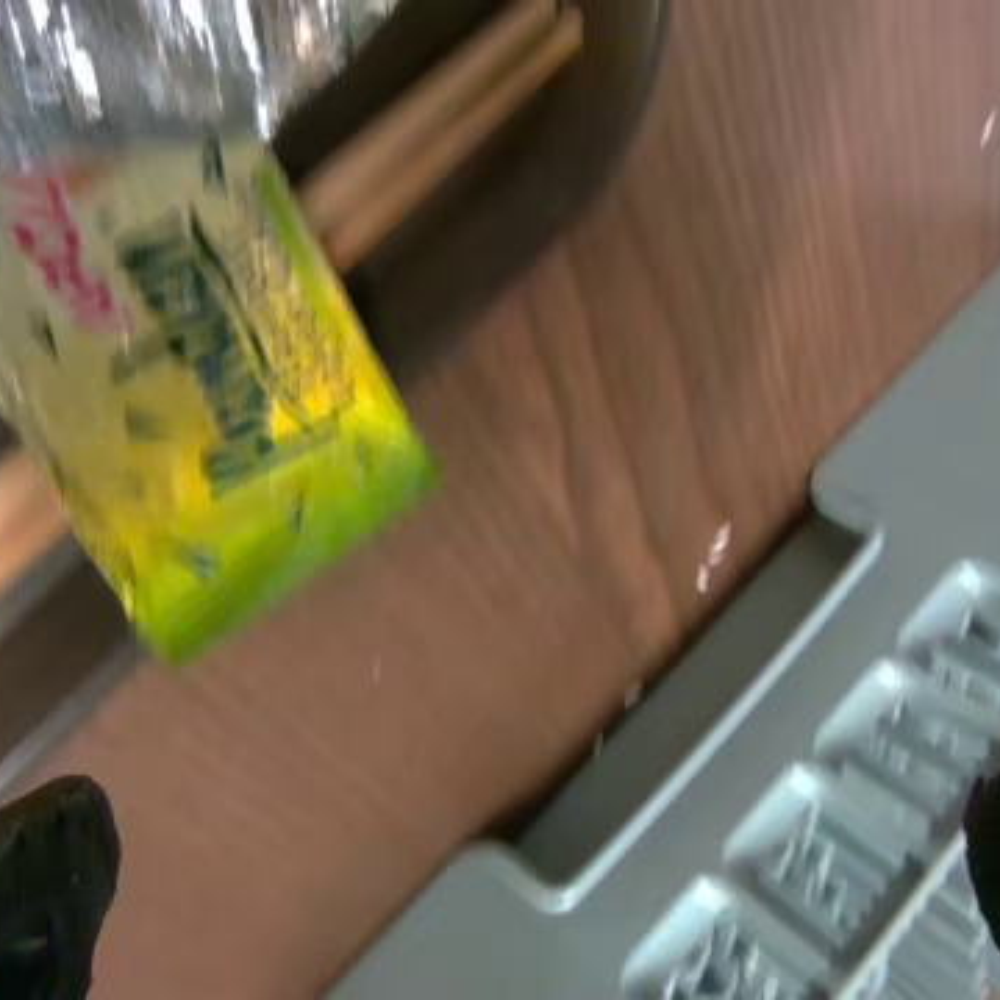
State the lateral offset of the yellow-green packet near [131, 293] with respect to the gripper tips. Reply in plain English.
That's 5.7 cm to the left.
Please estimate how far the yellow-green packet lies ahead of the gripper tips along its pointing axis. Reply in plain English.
That'd be 5.6 cm.
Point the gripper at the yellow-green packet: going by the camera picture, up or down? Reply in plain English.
Up in the wrist-cam view.
